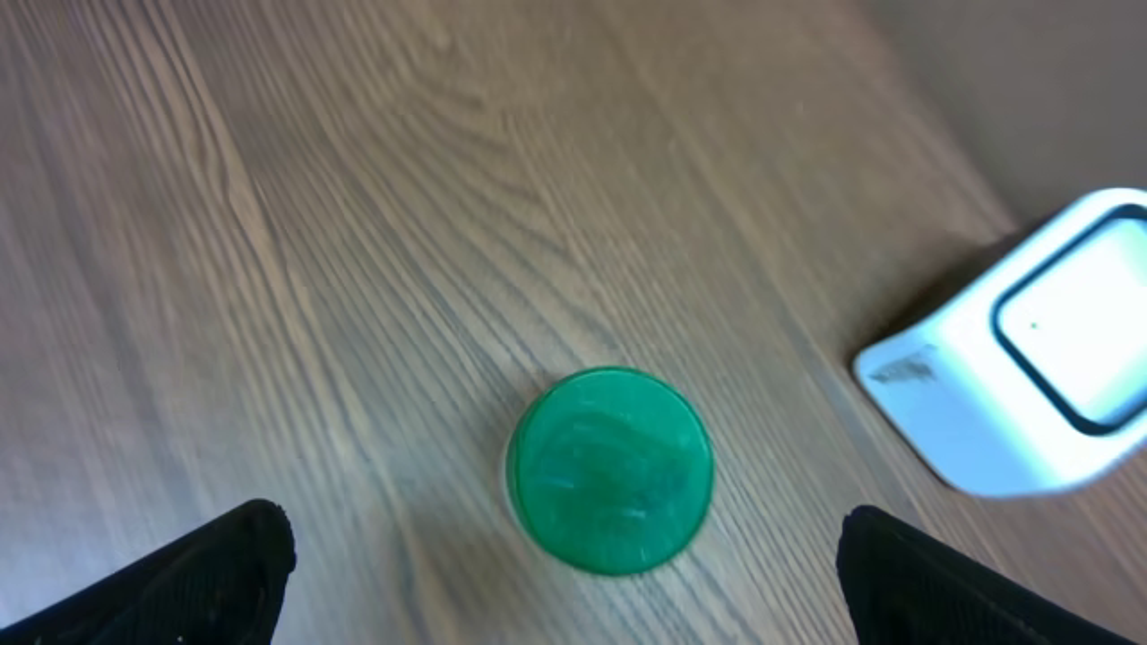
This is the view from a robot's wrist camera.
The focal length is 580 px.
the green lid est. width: 6.3 cm
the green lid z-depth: 18.0 cm
